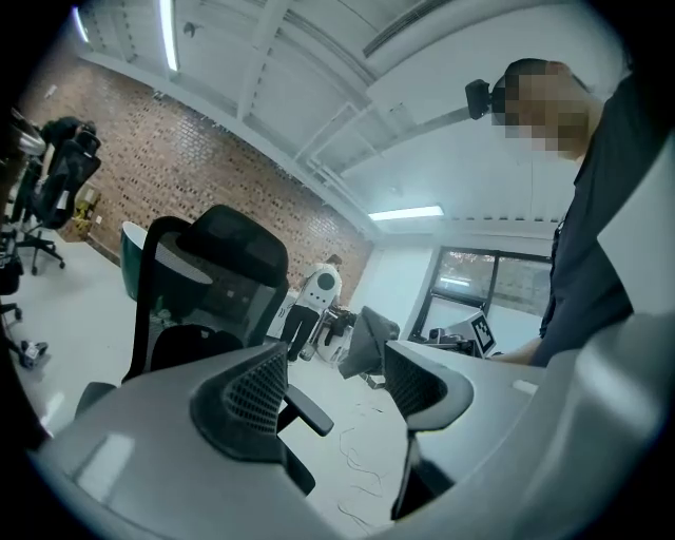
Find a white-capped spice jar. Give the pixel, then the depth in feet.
not found
Point to a chair.
198,282
Checking: how far is the point at 425,319 from my camera right now?
8.2 ft
